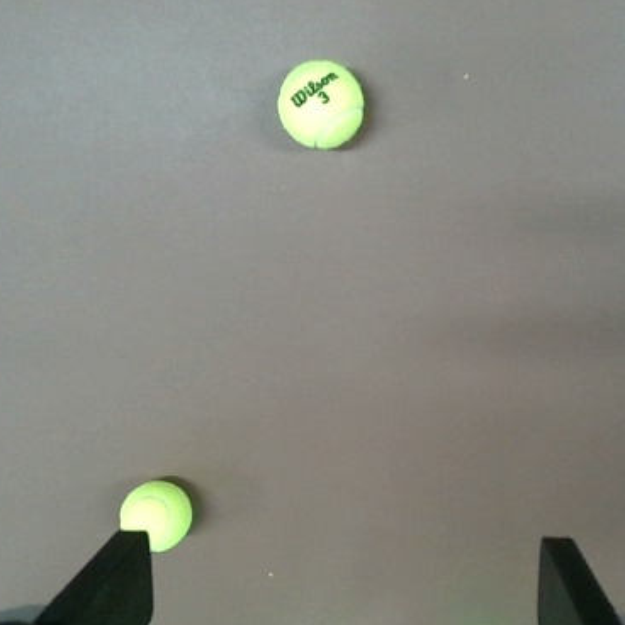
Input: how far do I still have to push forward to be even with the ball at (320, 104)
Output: Approximately 0.368 m
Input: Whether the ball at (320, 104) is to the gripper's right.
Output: Nope
